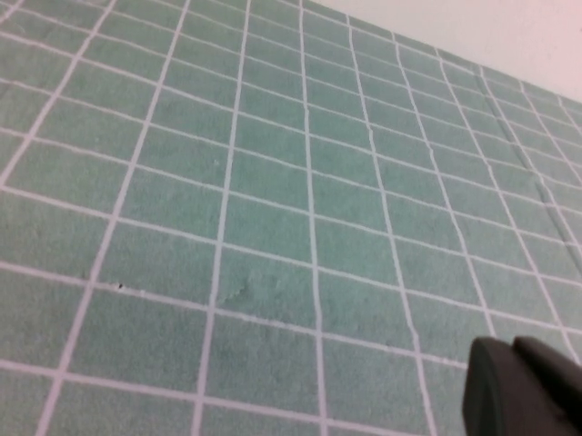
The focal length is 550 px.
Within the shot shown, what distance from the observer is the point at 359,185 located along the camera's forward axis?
339 mm

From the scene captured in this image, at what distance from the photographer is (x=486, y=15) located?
55.8 cm

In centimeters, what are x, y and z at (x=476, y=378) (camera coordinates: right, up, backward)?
(3.7, -3.0, -10.7)

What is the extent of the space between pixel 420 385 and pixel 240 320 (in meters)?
0.084

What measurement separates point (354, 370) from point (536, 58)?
48.7cm

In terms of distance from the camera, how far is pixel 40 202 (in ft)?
0.785

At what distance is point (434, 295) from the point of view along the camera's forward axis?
0.942 ft

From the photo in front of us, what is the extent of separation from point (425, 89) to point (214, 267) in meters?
0.319

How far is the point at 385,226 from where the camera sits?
317 millimetres

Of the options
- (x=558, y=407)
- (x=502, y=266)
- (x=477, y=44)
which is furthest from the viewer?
(x=477, y=44)

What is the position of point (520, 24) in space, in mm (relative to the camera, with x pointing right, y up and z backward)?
(240, 204, -563)

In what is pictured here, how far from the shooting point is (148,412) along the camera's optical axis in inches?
7.48

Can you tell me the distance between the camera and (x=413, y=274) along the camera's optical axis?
0.293 metres

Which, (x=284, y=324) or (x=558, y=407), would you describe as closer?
(x=558, y=407)

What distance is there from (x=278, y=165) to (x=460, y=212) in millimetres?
125

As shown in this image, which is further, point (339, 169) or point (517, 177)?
point (517, 177)

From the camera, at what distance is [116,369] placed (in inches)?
7.76

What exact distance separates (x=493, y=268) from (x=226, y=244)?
0.536 feet

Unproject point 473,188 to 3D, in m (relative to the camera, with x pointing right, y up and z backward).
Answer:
(0.132, 0.026, -0.386)

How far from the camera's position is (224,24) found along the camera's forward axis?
0.439 meters

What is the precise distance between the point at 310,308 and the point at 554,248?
0.203 meters

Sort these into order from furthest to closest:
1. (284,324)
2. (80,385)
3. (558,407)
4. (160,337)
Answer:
1. (284,324)
2. (160,337)
3. (80,385)
4. (558,407)

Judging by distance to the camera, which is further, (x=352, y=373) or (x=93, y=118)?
(x=93, y=118)
